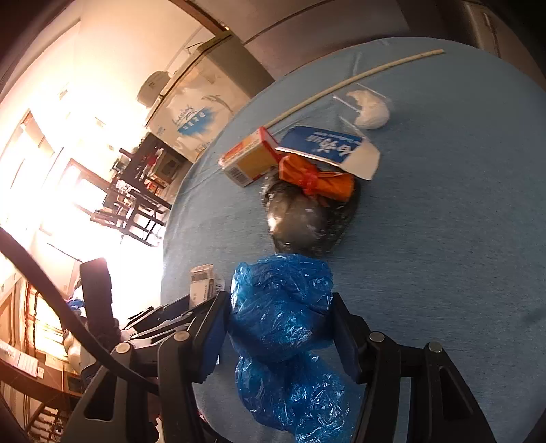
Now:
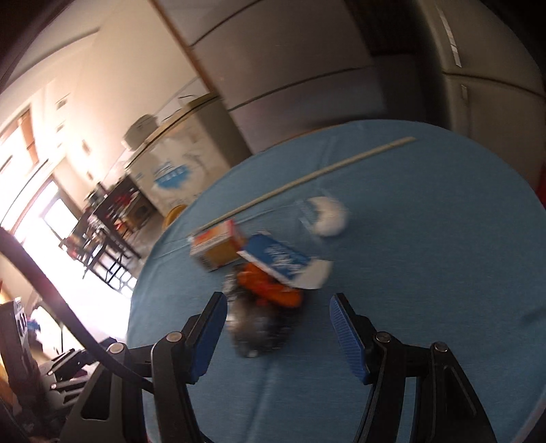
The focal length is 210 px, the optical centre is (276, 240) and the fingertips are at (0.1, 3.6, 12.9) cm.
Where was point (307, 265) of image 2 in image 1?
[359, 146]
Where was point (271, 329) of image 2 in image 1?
[319, 225]
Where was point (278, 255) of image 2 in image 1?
[324, 140]
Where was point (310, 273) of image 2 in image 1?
[363, 156]
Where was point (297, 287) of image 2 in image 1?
[348, 172]
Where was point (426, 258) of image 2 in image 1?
[482, 151]
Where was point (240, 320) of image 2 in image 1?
[281, 217]
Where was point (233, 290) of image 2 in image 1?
[271, 188]
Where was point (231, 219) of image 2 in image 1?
[262, 127]
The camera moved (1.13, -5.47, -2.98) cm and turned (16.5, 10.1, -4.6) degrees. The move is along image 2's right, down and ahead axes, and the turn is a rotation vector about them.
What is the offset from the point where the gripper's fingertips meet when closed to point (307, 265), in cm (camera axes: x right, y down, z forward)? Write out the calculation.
Match in image 1: (359, 146)
Lens distortion: too large to triangulate
Depth ≈ 22.1 cm
Right of the camera = (x - centre x) × depth / focal length = (307 - 276) × 22.1 / 210 = 3.3 cm
Down from the camera = (y - centre y) × depth / focal length = (265 - 240) × 22.1 / 210 = 2.6 cm
From the fingertips = (right, down, depth) - fingertips = (3.3, 2.6, 22.1) - (0.1, 3.6, 12.9) = (3.2, -1.0, 9.2) cm
Between the fingers? no
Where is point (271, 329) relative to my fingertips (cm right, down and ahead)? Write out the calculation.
Match in image 1: (319, 225)
Lens distortion: too large to triangulate
Depth ≈ 21.3 cm
Right of the camera ≈ -0.5 cm
Down from the camera ≈ 9.6 cm
From the fingertips = (right, down, depth) - fingertips = (-0.5, 9.6, 21.3) - (0.1, 3.6, 12.9) = (-0.6, 6.0, 8.4) cm
Between the fingers? no
